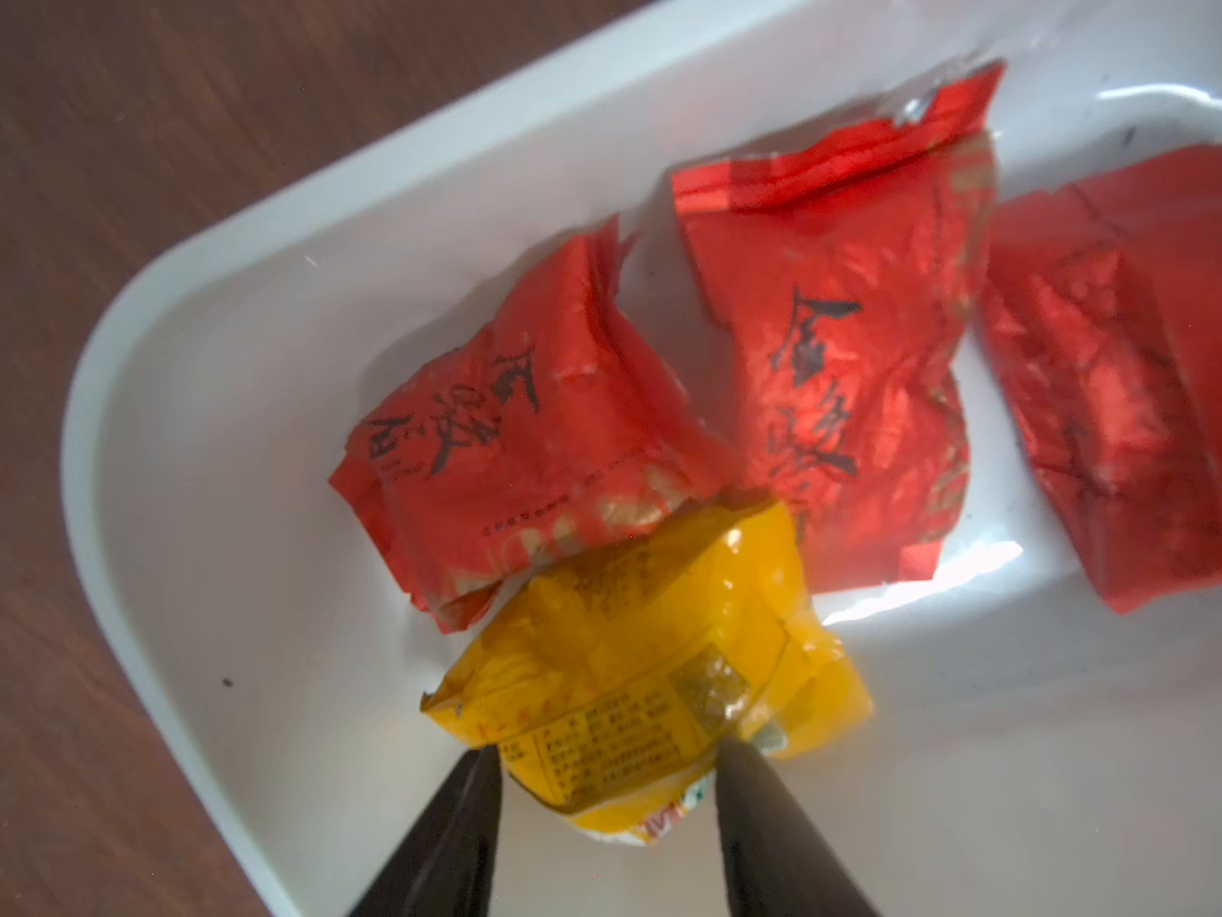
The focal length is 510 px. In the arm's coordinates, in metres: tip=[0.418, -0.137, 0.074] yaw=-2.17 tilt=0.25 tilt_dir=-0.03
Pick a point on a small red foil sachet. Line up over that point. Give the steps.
Small red foil sachet: at (1181, 447)
Where the gripper would land: (641, 597)
Offset right in the image ≈ 0.111 m
Offset up in the image ≈ 0.050 m
Image right, in the arm's axes = (cos(yaw), sin(yaw)) = (cos(-2.17), sin(-2.17)) = (-0.564, -0.826)
Image up, in the arm's axes = (-sin(yaw), cos(yaw)) = (0.826, -0.564)
Move = offset right × image right + offset up × image up = 0.111 × (-0.564, -0.826) + 0.050 × (0.826, -0.564) = (-0.021, -0.120) m
Goal = tip + move = (0.418, -0.137) + (-0.021, -0.120) = (0.397, -0.257) m
Length of the move = √((-0.021)² + (-0.120)²) = 0.122 m
Lined up before the move (within 0.02 m)? 0.122 ≥ 0.02, so no
